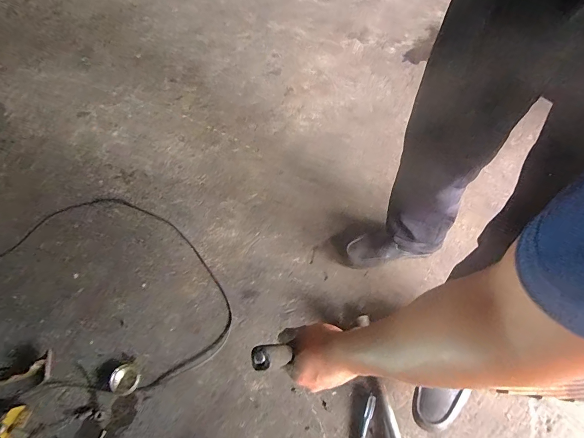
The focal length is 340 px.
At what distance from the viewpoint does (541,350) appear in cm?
21.6

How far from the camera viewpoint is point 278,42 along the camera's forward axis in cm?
175.4

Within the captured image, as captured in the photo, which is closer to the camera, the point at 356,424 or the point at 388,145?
the point at 356,424

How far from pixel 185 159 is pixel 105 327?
0.696 m

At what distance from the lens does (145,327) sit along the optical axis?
1047mm

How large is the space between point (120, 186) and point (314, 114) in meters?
0.856

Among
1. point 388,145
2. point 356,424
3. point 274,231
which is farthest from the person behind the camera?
point 388,145

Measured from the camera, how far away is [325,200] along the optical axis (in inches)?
49.40

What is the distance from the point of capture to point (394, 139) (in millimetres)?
1372

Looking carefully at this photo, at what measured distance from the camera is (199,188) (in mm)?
1344

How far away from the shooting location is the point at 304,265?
1.115 meters

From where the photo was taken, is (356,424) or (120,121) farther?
(120,121)

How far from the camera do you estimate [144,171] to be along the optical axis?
141.0 centimetres

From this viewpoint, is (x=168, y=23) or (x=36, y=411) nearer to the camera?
(x=36, y=411)

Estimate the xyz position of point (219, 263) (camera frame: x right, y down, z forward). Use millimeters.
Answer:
(-240, 149, 1146)

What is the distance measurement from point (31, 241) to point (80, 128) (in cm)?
55.4

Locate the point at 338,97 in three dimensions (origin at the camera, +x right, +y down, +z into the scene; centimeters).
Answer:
(21.5, -55.5, 156.4)

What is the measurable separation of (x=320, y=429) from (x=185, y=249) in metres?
0.692

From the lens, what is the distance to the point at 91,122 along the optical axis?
1.585 m

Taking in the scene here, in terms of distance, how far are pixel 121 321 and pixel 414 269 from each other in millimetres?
922

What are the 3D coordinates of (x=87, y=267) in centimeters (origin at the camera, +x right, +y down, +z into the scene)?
(-69.0, 16.5, 117.3)

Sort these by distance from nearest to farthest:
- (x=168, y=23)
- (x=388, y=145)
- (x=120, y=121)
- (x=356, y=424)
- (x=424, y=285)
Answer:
(x=356, y=424) < (x=424, y=285) < (x=388, y=145) < (x=120, y=121) < (x=168, y=23)

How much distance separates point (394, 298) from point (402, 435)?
1.133ft
